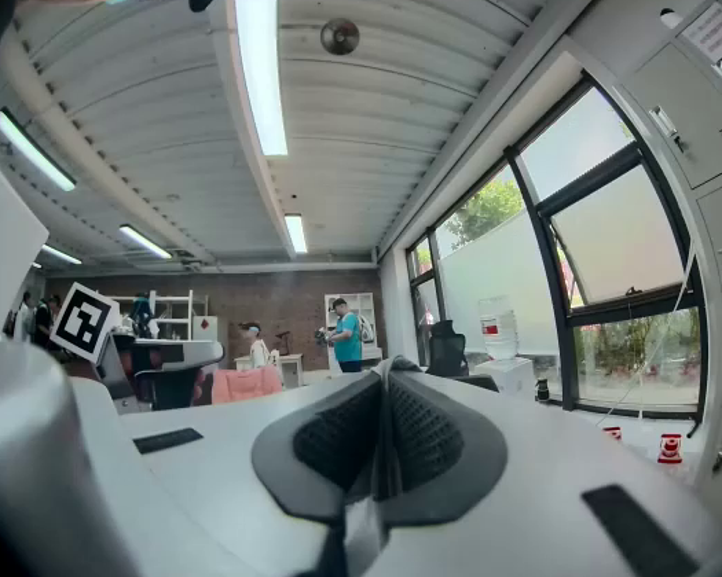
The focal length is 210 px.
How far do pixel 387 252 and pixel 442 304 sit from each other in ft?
6.888

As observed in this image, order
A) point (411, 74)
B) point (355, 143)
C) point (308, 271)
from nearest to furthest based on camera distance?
1. point (411, 74)
2. point (355, 143)
3. point (308, 271)

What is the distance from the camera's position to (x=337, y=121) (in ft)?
5.350

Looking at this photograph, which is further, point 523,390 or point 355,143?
point 355,143

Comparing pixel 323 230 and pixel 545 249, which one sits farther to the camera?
pixel 323 230

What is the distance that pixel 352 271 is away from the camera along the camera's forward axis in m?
5.194

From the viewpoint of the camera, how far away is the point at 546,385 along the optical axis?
127.1 cm

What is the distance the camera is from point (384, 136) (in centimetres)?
183.3

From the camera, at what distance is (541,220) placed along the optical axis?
50.99 inches

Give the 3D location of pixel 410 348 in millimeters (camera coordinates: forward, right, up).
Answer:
(3982, 958, -1194)

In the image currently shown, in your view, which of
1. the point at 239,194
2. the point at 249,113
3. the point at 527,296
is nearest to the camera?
the point at 249,113

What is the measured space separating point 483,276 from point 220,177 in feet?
11.502

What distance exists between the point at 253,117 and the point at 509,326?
2338 mm

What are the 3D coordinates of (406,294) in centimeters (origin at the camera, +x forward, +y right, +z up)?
(414.7, 91.6, -13.4)

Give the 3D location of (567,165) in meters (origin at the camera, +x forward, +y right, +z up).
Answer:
(1.016, 1.643, 0.962)

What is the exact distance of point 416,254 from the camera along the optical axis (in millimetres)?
4134

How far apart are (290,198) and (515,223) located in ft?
9.538

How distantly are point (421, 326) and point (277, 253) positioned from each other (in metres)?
3.665

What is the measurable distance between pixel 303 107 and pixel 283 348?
14.908 ft

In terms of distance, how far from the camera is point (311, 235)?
4.113 metres

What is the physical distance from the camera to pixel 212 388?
1.851 m

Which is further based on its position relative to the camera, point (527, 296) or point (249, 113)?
point (527, 296)

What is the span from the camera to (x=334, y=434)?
8.0 cm
